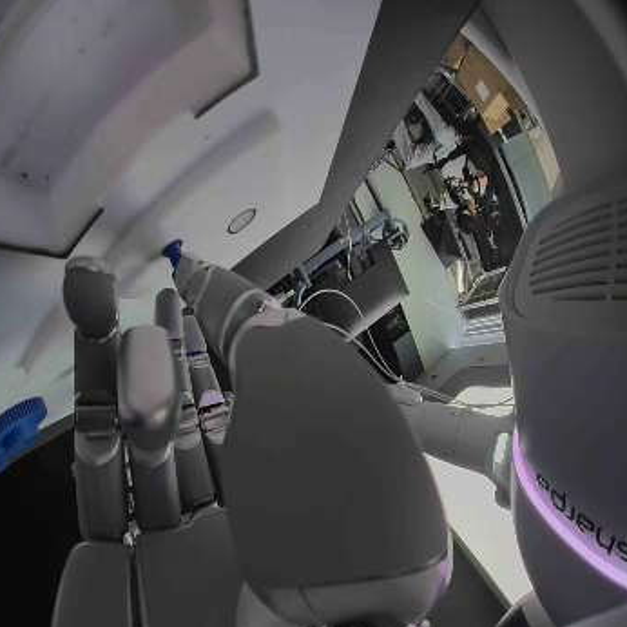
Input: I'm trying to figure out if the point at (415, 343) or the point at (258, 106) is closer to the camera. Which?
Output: The point at (258, 106).
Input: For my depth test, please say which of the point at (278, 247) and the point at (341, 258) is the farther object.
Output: The point at (341, 258).
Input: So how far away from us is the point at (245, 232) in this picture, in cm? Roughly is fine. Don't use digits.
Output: Eighteen centimetres.
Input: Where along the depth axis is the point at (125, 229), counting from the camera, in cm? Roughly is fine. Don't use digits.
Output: Eight centimetres.
